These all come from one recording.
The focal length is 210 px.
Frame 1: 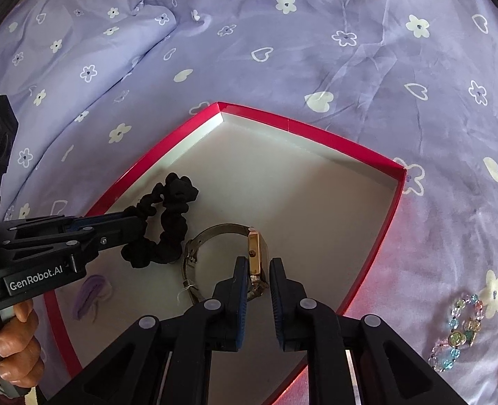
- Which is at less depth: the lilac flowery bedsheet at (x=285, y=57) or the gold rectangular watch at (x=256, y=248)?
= gold rectangular watch
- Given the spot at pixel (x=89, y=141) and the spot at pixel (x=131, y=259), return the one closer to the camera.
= spot at pixel (x=131, y=259)
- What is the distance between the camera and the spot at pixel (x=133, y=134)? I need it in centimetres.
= 26.5
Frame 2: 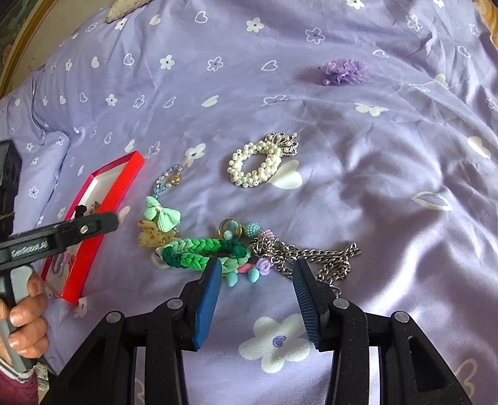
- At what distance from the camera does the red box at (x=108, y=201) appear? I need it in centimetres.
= 28.7
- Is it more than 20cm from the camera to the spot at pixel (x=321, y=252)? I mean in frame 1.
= no
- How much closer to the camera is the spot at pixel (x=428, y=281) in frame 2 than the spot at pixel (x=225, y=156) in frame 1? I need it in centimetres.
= 11.3
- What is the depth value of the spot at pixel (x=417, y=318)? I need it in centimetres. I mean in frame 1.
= 9.3
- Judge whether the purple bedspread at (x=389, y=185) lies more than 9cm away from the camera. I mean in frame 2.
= yes
